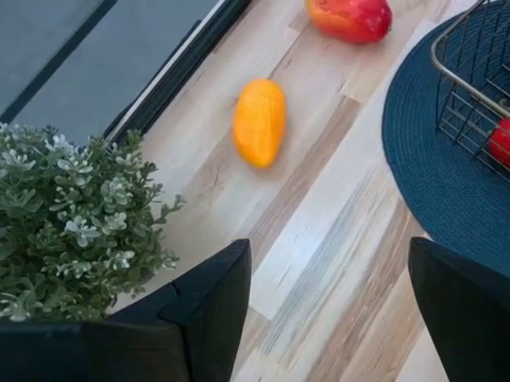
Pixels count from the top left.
### If the orange pepper at x=259, y=107 were exchanged with the bushy potted plant at x=58, y=231, would the orange pepper at x=259, y=107 have to travel leftward in the camera's view?
yes

### Approaching the bushy potted plant at x=58, y=231 to sweep it over to the orange pepper at x=259, y=107: come at it from the right or left, in camera terms?
left

### Would the orange pepper at x=259, y=107 need a longer hook than the bushy potted plant at x=58, y=231 to pull it in to the camera?
yes

